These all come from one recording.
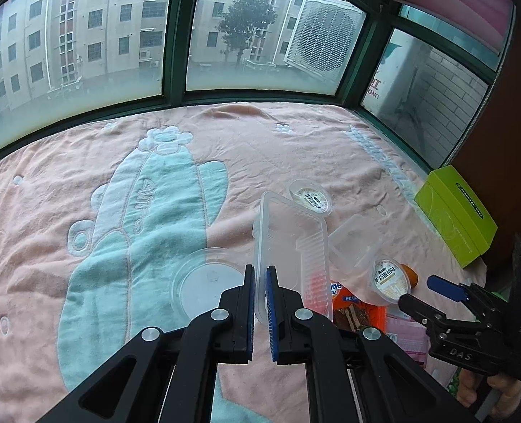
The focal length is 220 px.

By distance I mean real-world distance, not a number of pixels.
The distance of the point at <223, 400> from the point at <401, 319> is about 22.1 cm.
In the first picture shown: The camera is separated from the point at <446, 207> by 34.0 cm.
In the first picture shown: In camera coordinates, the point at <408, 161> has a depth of 54.7 cm.
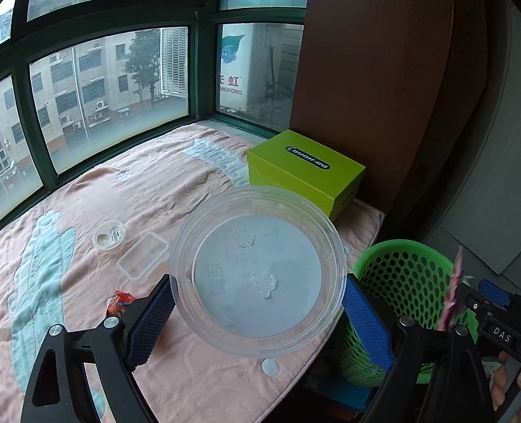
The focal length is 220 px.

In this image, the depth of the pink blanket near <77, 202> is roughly 41.6 cm.
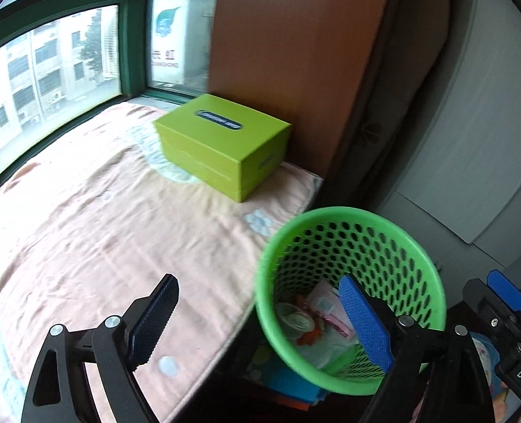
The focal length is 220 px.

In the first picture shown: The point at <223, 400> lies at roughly 14.2 cm from the camera.
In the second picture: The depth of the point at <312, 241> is 12.1 cm.
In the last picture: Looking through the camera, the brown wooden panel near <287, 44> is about 28.9 cm away.
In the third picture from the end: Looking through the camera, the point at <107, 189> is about 26.3 cm away.
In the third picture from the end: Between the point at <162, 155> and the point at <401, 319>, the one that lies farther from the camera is the point at <162, 155>.
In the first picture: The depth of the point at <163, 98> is 44.0 cm.
